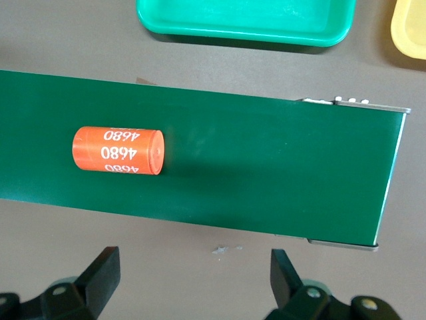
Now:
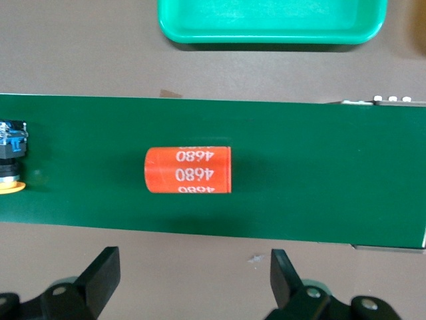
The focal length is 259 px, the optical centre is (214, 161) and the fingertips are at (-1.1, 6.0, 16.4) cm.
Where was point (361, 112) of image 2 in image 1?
[318, 110]
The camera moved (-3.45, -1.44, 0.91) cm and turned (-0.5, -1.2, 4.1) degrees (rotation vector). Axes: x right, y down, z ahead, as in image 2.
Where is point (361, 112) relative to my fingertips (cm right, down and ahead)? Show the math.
Match in image 1: (318, 110)
Lens distortion: small
Without the rotation = (318, 110) rotated by (0.5, 1.2, -4.1) degrees = (321, 100)
Shift in x = 321 − 361 = -40 px
Pixels from centre = 321 − 214 = 107 px
Depth = (focal length × move right − pixels from centre × move ahead) / shift = (259 × (-3.45) − 107 × 0.91) / (-40) = (-893.55 − 97.37) / (-40) = -990.92 / (-40) = 24.8 cm
Right of the camera = (x − centre x) × depth / focal length = (361 − 214) × 24.8 / 259 = 14.1 cm
Down from the camera = (y − centre y) × depth / focal length = (112 − 161) × 24.8 / 259 = -4.7 cm
From the fingertips = (right, down, depth) − fingertips = (14.1, -4.7, 24.8) − (-1.1, 6.0, 16.4) = (15.2, -10.7, 8.4) cm
Between the fingers? no
